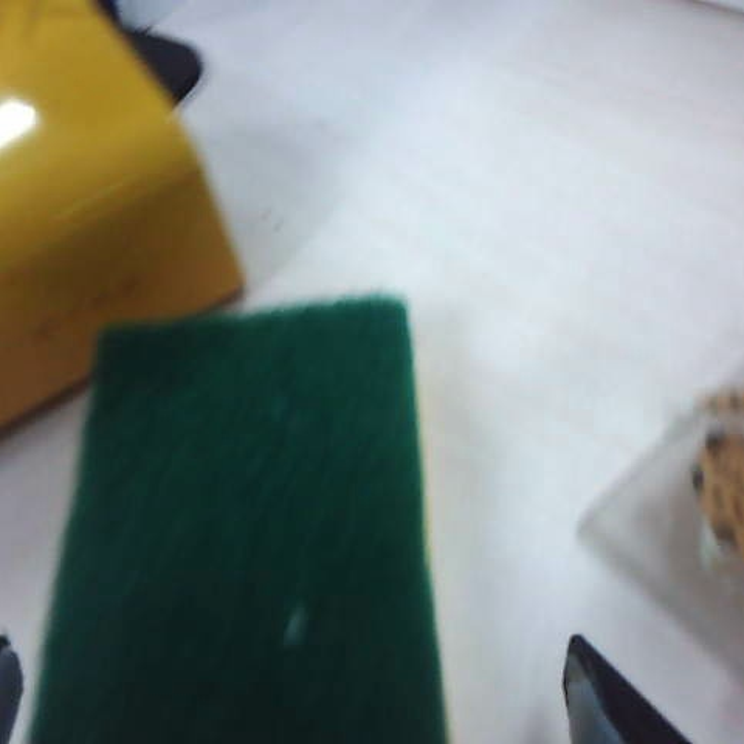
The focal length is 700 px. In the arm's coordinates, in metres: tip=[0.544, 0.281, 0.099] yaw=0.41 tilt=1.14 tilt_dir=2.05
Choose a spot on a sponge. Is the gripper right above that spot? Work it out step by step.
Sponge: pixel (244, 589)
Spot straight below the gripper: (314, 672)
Gap right in the picture ≈ -0.013 m
Gap up in the picture ≈ 0.013 m
Picture right, in the arm's axes = (cos(yaw), sin(yaw)) = (cos(0.41), sin(0.41)) = (0.917, 0.399)
Picture up, in the arm's axes = (-sin(yaw), cos(yaw)) = (-0.399, 0.917)
Move = gap right · picture right + gap up · picture up = -0.013 · (0.917, 0.399) + 0.013 · (-0.399, 0.917) = (-0.017, 0.007) m
Target = tip + move = (0.544, 0.281) + (-0.017, 0.007) = (0.527, 0.288) m
Length of the move = √((-0.017)² + 0.007²) = 0.018 m
Lined up (within 0.02 m)? 0.018 < 0.02, so yes
